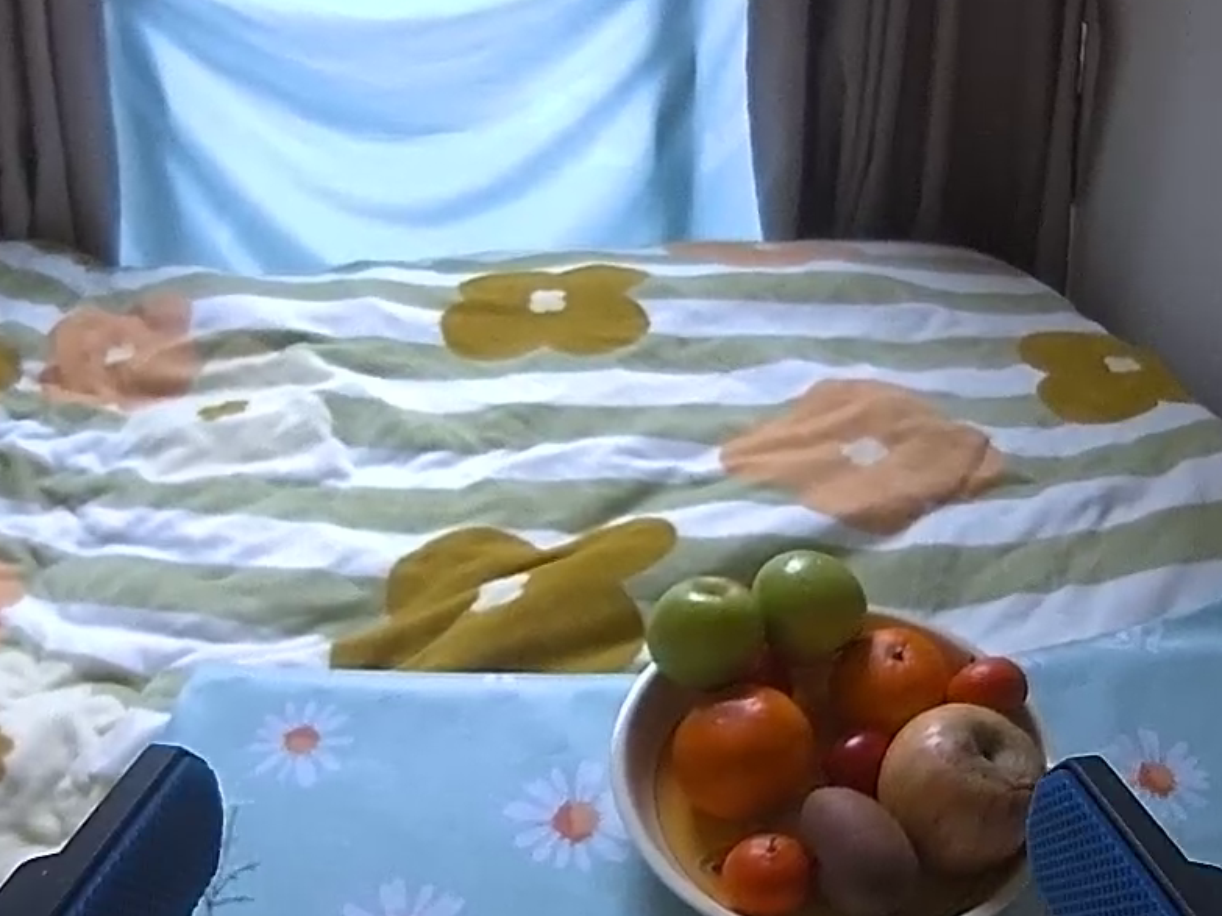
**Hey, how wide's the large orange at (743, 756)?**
Around 61 mm, I'd say.

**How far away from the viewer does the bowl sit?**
The bowl sits about 397 mm away.

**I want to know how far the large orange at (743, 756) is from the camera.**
Around 384 mm.

